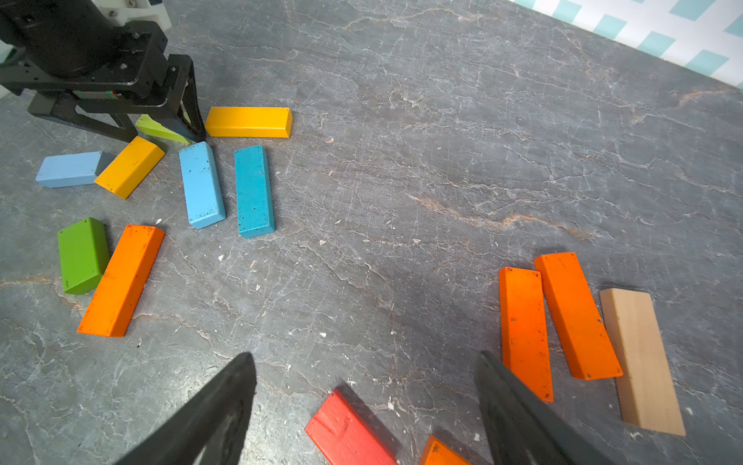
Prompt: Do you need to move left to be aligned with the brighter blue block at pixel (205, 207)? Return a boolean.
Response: true

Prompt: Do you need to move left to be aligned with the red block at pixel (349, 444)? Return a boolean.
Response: true

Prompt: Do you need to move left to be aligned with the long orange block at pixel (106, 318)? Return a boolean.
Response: true

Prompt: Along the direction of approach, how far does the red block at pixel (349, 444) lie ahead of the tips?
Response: 3.4 centimeters more.

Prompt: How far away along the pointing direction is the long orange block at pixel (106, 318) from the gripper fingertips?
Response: 9.4 centimeters along the approach axis.

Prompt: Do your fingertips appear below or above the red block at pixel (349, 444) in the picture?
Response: In the picture, the fingertips are above the red block at pixel (349, 444).

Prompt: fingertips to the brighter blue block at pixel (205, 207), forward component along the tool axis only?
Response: Something like 16.7 centimeters.

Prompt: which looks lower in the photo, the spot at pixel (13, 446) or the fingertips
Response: The spot at pixel (13, 446) is lower in the photo.

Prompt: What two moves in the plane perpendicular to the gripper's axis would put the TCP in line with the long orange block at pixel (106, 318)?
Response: Move the gripper 21.3 centimeters to the left and 7.1 centimeters down.

